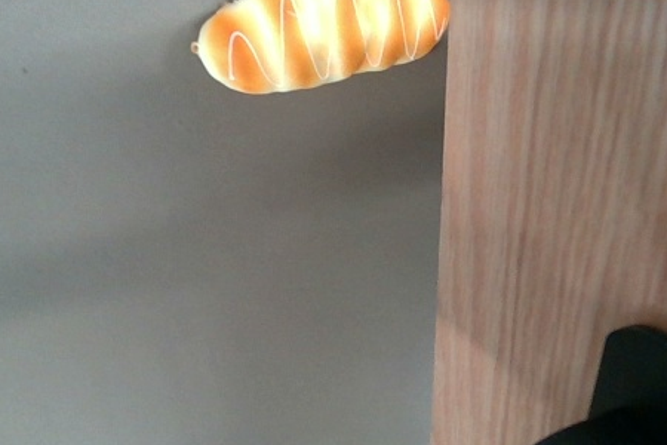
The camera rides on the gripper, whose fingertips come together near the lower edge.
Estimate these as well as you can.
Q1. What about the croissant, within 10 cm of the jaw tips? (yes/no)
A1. no

